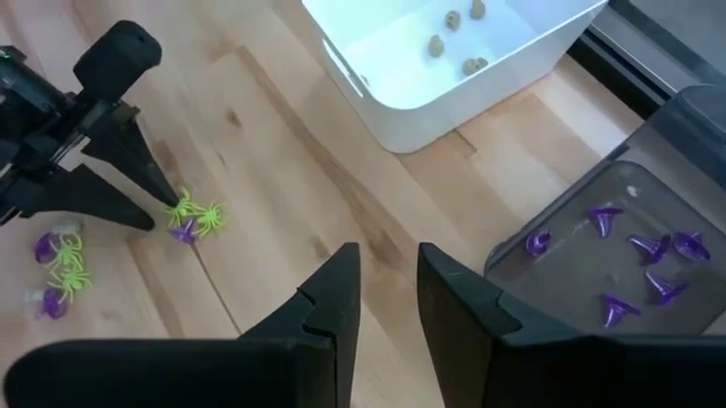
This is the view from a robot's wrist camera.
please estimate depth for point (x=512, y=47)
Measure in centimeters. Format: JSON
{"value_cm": 32.2}

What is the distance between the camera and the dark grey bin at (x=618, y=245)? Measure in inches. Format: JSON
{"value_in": 10.4}

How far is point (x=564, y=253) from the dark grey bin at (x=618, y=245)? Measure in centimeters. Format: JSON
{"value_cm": 4.0}

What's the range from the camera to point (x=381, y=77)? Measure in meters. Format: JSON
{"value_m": 0.323}

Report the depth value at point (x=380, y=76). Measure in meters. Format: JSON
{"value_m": 0.323}

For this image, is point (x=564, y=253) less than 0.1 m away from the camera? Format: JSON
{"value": false}

